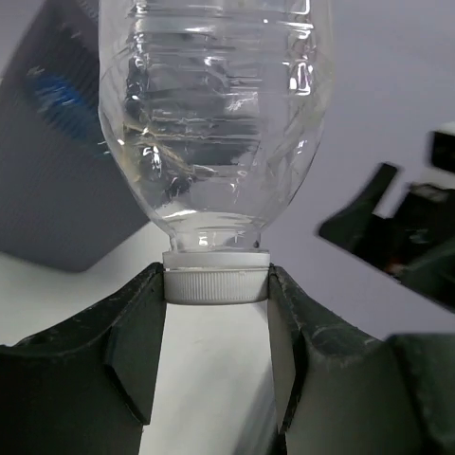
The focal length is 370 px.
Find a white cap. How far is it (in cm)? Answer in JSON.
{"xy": [207, 277], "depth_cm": 11.6}
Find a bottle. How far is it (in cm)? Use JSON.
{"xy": [215, 90], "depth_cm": 10.2}
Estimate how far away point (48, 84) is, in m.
0.311
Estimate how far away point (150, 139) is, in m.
0.106
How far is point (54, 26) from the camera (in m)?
0.292
